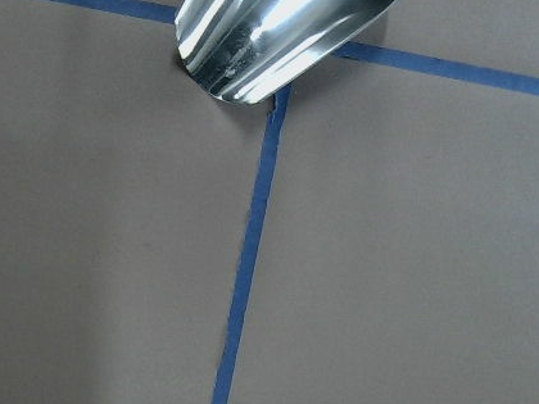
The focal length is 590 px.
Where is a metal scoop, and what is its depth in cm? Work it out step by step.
Pixel: (273, 1)
Opposite edges: (176, 19), (374, 19)
Size in the image = 374 - 176 = 198 px
Real size ~ 11.0 cm
Distance = focal length * real size / size in the image = 590 * 11.0 / 198 = 32.8 cm
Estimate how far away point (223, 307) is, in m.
0.370
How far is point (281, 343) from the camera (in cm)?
37.2
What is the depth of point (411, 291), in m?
0.370
